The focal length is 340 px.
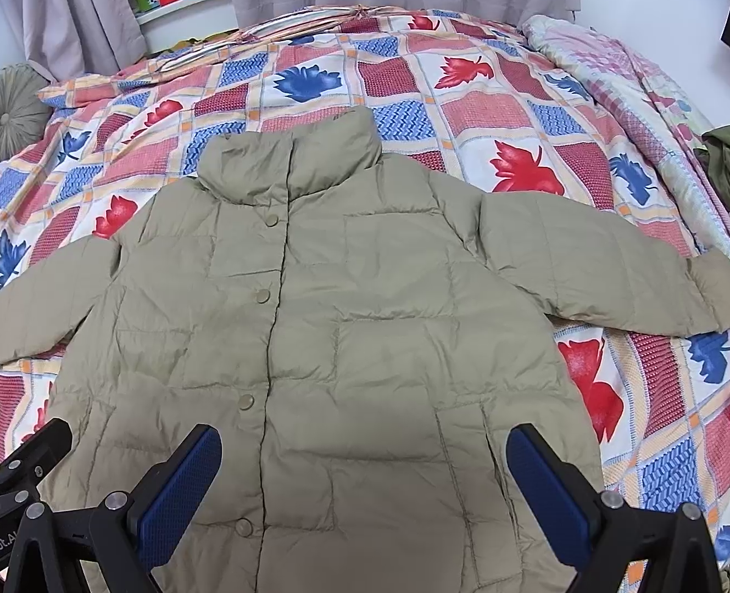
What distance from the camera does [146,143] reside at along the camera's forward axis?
0.468 m

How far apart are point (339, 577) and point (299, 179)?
387mm

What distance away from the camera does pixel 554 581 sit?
0.155 metres

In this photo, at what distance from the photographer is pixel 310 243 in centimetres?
35.2

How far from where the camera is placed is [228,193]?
1.231 feet

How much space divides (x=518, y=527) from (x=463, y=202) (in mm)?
323

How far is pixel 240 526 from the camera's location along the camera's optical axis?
0.669 feet

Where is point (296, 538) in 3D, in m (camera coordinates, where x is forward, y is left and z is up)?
(0.194, 0.050, -0.172)

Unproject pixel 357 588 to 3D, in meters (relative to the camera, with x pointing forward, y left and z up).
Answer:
(0.168, 0.005, -0.198)

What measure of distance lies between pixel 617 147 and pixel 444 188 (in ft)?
1.334

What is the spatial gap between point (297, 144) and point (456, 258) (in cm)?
23.5

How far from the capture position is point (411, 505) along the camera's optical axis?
0.209 m

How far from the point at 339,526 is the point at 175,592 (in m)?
0.161

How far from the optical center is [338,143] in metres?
0.367

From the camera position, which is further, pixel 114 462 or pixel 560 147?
pixel 560 147

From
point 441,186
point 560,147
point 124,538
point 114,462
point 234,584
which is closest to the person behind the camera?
point 124,538

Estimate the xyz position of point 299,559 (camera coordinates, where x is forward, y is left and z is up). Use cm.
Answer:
(18.3, 4.7, -18.3)

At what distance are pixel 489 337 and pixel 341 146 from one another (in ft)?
0.871

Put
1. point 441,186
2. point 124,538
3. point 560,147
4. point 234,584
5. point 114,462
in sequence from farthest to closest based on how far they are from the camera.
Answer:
point 560,147
point 441,186
point 114,462
point 234,584
point 124,538

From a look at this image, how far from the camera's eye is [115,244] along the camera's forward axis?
1.157ft

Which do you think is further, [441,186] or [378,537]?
[441,186]

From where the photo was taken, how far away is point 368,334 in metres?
0.285

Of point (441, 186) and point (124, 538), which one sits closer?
point (124, 538)
